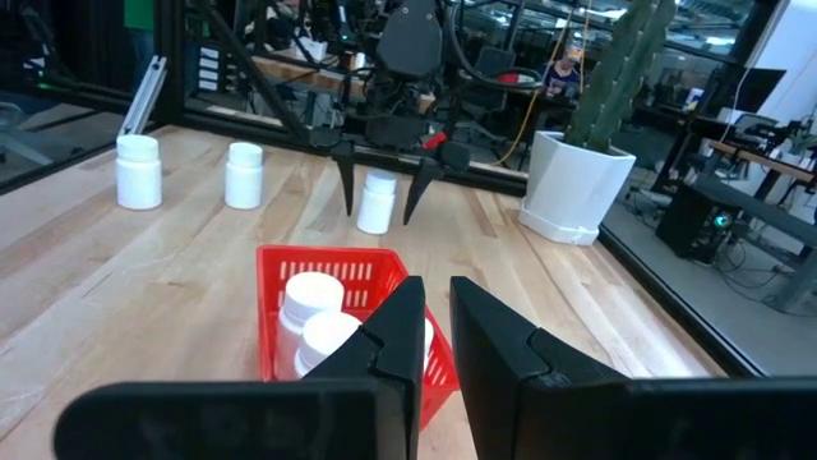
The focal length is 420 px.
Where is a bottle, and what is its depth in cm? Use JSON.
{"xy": [137, 147], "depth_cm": 41.9}
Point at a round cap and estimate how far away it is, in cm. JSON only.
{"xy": [245, 157], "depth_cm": 47.4}
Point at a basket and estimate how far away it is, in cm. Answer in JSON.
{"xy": [370, 272], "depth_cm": 35.9}
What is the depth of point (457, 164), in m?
0.48
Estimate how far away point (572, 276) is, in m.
0.53
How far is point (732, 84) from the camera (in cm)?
336.7
